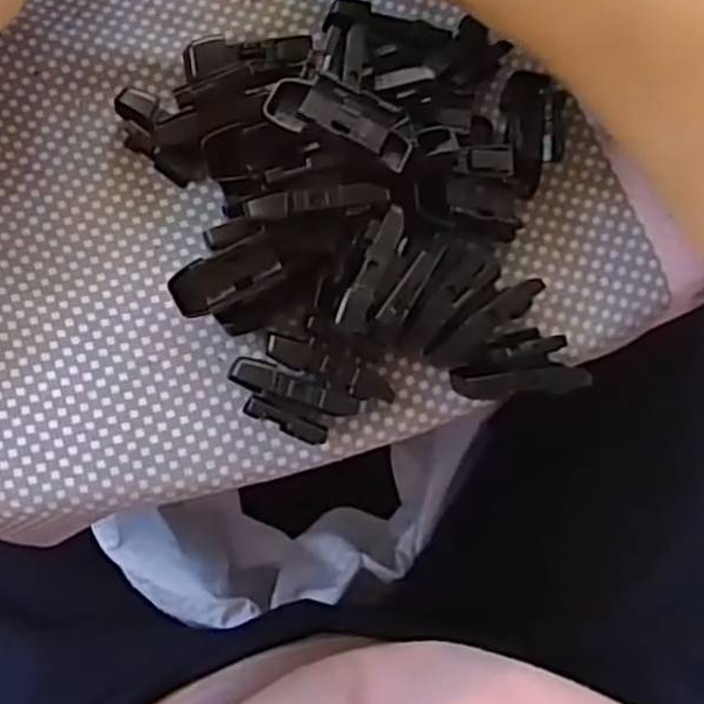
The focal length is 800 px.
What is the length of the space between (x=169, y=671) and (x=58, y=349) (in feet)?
0.994

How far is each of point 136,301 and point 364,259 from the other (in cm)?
8.4

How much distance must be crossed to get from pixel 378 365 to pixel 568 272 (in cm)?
7.8

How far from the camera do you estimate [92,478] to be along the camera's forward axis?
27.4 cm

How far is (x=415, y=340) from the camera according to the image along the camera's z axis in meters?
0.280

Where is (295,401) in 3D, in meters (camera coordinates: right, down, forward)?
(-0.021, 0.015, 0.273)

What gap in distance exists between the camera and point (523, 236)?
0.996 ft

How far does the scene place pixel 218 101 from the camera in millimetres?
254

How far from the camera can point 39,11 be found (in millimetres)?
275

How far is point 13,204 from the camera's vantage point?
0.898ft

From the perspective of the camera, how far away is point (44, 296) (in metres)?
0.274

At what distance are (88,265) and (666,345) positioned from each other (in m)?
0.375

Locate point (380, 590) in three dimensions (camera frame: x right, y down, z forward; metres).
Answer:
(0.013, 0.154, 0.572)

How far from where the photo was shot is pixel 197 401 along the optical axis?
28.2 centimetres

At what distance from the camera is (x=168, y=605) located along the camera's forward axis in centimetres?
50.2

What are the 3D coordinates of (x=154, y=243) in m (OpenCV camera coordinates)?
(-0.073, -0.040, 0.283)

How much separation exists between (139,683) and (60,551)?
90 mm
